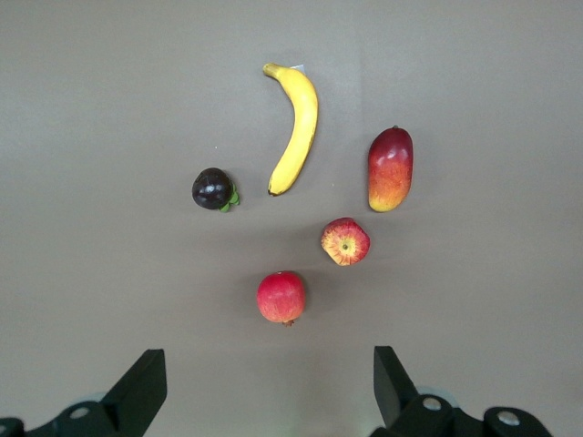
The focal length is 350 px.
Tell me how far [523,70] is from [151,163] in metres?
0.569

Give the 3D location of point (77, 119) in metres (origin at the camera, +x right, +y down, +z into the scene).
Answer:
(-0.340, -0.161, 0.549)

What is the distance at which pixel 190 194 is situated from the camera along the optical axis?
22.24 inches

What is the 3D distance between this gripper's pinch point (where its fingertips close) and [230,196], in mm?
392

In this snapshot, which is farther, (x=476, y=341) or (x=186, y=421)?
(x=186, y=421)

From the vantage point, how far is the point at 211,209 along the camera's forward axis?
56.9 centimetres

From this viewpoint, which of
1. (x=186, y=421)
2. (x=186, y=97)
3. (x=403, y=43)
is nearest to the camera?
(x=403, y=43)

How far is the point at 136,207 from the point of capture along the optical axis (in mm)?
575

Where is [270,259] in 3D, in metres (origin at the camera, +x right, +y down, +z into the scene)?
(-0.040, 0.060, 0.581)

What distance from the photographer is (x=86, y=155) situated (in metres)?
0.561

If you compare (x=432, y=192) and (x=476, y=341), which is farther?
(x=476, y=341)

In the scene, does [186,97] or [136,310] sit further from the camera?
[136,310]

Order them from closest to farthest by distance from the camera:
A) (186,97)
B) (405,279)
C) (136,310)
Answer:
1. (186,97)
2. (405,279)
3. (136,310)

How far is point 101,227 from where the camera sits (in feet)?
1.922

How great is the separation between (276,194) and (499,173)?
0.339 meters

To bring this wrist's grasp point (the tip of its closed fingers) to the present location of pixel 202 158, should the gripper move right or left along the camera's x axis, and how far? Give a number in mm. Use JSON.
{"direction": "left", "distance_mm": 133}

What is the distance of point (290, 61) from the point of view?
1.688ft

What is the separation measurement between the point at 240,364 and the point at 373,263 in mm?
296

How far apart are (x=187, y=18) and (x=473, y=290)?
0.609 m

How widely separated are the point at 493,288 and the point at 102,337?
0.679 m

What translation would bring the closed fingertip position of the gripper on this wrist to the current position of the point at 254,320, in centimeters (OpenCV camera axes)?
(-5.8, 10.5, 44.2)

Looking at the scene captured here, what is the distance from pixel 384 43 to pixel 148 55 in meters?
0.347

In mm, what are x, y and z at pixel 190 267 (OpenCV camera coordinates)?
(-174, 75, 592)

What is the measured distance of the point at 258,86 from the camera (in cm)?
52.5

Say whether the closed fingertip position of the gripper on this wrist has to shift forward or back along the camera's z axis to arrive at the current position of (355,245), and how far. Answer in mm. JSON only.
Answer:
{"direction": "forward", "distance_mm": 343}

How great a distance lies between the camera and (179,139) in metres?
0.548

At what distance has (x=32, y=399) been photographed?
2.196ft
